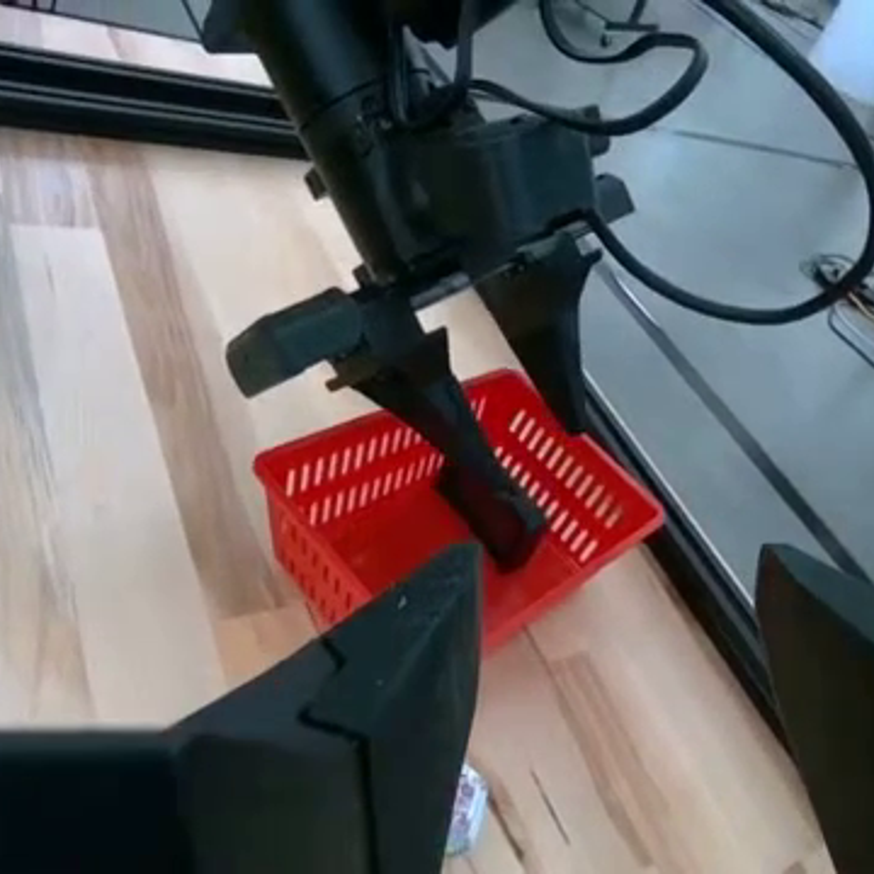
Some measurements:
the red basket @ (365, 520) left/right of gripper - Left.
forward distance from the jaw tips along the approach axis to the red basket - 241 millimetres.
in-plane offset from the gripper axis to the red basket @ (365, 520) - 97 millimetres to the left and 112 millimetres down.
